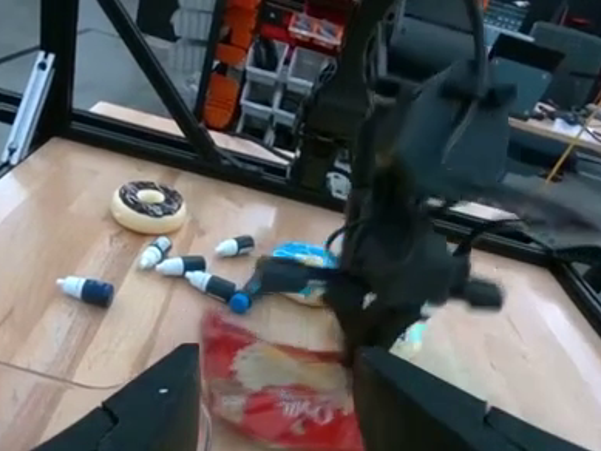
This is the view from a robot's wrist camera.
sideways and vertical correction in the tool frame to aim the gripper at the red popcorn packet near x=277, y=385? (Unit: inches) Right 1.1 inches, then down 6.2 inches.
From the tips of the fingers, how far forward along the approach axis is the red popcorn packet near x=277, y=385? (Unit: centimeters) 23.6 centimeters.
